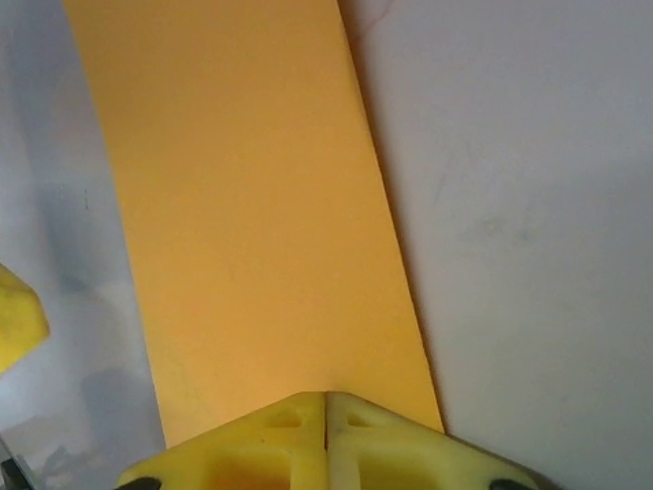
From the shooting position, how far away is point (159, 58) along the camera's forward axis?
0.113 m

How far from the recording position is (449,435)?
7.8 cm

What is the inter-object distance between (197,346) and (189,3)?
77 mm

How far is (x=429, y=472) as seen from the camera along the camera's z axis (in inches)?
2.88

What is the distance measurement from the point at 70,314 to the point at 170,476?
176 mm

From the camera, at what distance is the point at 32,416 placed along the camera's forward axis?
35.4 centimetres

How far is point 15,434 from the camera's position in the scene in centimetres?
43.6

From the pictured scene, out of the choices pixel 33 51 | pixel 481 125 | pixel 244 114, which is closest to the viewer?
pixel 481 125

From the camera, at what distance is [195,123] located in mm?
108

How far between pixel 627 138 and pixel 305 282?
5.6 cm

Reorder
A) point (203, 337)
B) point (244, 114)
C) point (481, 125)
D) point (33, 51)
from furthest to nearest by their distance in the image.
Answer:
point (33, 51) → point (203, 337) → point (244, 114) → point (481, 125)

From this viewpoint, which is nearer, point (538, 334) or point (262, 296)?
point (538, 334)

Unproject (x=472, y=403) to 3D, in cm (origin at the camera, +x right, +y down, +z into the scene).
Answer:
(2.0, 2.1, 7.3)

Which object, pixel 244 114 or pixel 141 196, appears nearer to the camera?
pixel 244 114

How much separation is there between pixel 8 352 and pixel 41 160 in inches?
3.02

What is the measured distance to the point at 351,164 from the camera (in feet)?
0.257

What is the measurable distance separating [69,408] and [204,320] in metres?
0.178

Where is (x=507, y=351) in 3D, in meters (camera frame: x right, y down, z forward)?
(0.022, 0.013, 0.067)

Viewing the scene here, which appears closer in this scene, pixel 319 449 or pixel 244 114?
pixel 319 449

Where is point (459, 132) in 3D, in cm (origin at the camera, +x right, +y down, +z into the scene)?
(1.6, -1.4, 6.4)

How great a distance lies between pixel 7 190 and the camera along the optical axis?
0.832ft

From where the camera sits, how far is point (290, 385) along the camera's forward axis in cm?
10.4
